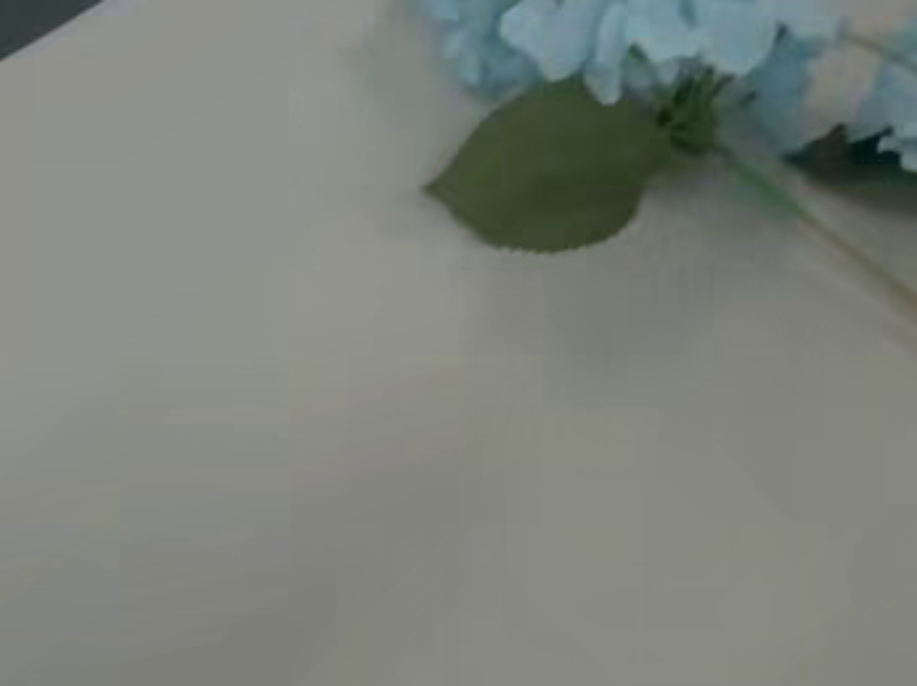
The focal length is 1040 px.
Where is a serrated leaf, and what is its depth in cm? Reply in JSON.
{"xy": [547, 170], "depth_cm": 45.5}
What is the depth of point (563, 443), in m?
0.414
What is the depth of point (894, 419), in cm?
44.6
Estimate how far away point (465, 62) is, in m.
0.497
